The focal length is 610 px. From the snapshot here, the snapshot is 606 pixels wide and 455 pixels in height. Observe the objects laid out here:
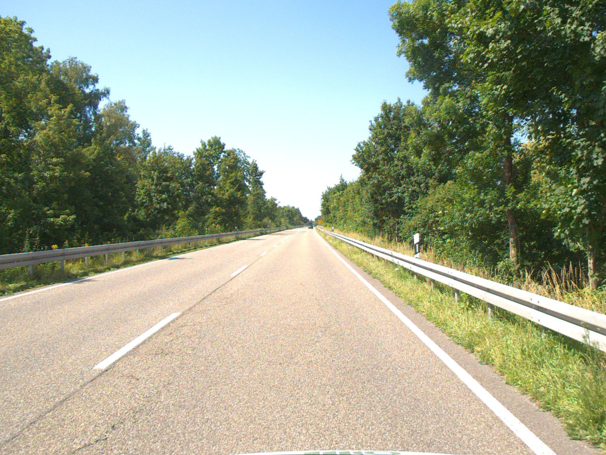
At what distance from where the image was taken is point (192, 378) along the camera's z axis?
6.16m

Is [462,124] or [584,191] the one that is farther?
[462,124]

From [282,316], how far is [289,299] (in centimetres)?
250

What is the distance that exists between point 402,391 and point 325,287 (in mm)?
9616

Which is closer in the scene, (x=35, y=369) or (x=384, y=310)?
(x=35, y=369)

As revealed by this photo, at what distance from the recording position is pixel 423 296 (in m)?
11.7

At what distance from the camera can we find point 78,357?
7135 mm

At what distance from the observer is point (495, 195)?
22.3m

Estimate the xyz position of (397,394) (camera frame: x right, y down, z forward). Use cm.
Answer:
(89, 148, 569)

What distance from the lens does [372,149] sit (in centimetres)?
4532

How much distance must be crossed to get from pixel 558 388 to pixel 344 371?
2143 mm

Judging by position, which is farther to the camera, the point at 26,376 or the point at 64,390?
the point at 26,376

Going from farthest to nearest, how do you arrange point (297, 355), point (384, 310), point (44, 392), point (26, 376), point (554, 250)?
point (554, 250) > point (384, 310) > point (297, 355) > point (26, 376) > point (44, 392)

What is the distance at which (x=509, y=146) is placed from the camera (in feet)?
72.4

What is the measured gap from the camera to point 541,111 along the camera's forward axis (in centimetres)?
1330

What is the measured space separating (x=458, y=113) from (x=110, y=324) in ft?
51.4

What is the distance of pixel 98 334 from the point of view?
8646mm

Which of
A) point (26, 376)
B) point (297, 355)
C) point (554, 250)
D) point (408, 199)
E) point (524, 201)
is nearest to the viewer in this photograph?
point (26, 376)

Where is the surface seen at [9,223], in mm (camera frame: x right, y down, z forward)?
(-11316, -150, 23914)

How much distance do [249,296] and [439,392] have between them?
7.96 meters

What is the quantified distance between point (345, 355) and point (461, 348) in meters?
1.57

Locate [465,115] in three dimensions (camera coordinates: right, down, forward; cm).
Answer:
(638, -419, 2378)

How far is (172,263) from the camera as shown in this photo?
24657 mm
